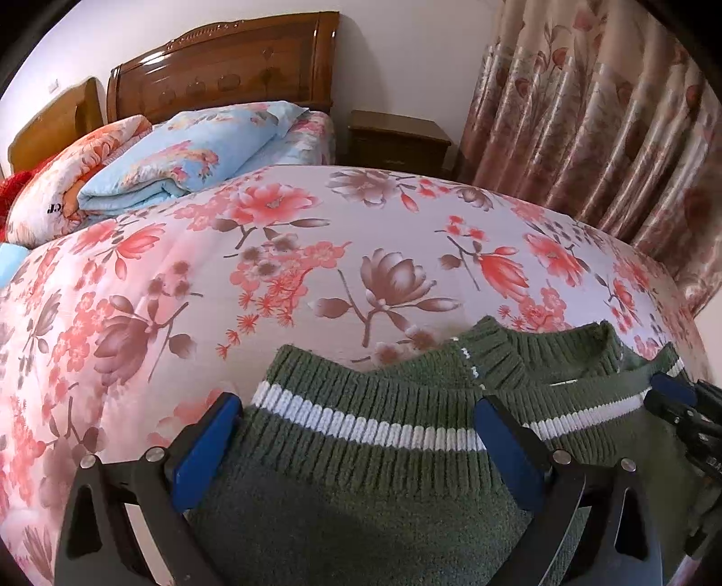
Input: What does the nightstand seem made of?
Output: Dark brown wood
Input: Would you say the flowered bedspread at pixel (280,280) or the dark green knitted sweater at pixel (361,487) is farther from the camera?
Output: The flowered bedspread is further away.
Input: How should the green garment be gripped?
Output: Pinch the fabric gently and lift slowly so the knit doesn't snag or stretch.
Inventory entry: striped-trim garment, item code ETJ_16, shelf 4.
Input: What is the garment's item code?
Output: The garment's item code is ETJ_16.
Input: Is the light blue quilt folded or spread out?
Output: The light blue quilt is folded up on the bed.
